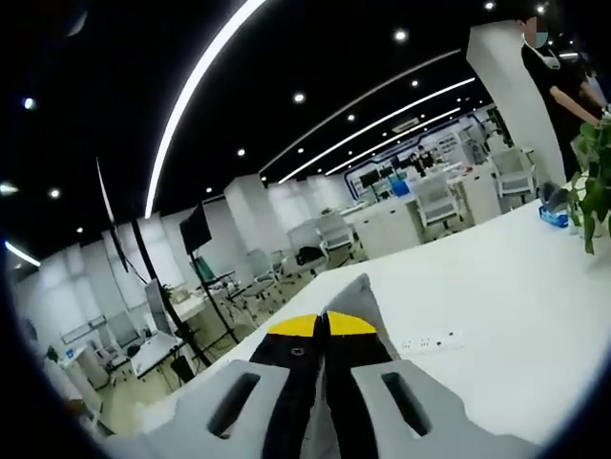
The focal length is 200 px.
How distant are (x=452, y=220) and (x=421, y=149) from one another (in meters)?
3.265

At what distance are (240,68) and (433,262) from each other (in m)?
2.668

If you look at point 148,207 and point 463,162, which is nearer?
point 463,162

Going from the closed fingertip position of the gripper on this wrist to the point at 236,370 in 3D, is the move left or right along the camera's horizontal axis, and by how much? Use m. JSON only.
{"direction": "left", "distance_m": 0.039}

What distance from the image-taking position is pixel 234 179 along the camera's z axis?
14.792 ft

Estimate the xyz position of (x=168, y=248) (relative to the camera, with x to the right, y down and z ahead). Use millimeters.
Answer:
(-3451, 596, 3792)

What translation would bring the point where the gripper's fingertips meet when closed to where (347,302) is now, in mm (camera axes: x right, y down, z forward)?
(10, -1, 2)

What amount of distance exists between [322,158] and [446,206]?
3.869m

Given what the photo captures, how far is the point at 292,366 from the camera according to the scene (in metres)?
0.060

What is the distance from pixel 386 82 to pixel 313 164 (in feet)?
10.148

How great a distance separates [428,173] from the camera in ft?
8.742

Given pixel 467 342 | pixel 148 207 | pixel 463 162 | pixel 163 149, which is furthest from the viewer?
pixel 148 207

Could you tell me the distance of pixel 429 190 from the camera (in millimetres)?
2258

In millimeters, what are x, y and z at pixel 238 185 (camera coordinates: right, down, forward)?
(-1770, -855, 4317)

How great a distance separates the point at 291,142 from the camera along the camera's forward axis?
412.4 centimetres

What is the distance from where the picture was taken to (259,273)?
135.40 inches

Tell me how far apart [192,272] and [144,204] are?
1.937 meters

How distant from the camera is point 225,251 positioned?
4.626 meters

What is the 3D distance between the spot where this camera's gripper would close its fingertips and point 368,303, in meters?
0.027

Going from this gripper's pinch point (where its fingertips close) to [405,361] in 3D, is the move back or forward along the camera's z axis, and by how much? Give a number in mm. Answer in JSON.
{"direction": "back", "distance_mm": 72}

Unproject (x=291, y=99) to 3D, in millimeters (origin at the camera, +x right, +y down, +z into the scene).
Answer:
(-404, -2024, 2893)

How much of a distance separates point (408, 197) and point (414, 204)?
16.4 centimetres

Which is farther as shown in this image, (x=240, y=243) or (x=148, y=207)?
(x=240, y=243)

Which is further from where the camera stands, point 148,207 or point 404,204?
point 148,207

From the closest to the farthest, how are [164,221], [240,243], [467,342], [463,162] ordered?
[467,342] → [463,162] → [164,221] → [240,243]

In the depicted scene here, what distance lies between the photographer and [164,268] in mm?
3542

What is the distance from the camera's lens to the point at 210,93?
1.938 m
